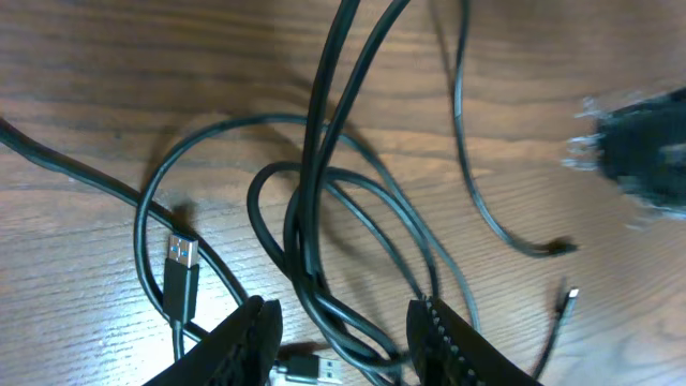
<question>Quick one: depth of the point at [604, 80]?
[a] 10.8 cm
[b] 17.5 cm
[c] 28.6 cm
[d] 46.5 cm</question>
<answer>[c]</answer>
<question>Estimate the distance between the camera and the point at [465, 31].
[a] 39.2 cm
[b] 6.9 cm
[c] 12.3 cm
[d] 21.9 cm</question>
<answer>[d]</answer>
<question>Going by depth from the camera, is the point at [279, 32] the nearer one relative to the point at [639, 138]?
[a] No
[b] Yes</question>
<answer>[a]</answer>
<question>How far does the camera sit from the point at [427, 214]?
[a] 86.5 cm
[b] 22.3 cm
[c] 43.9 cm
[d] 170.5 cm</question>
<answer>[b]</answer>
